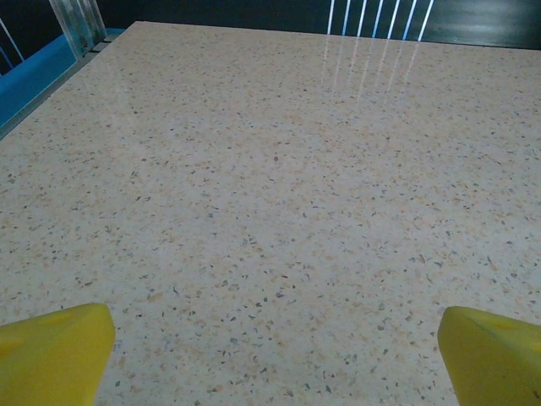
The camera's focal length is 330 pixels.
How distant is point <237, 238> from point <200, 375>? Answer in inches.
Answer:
About 3.1 in.
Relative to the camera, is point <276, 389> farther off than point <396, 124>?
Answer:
No.
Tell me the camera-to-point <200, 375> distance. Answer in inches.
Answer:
About 5.9 in.
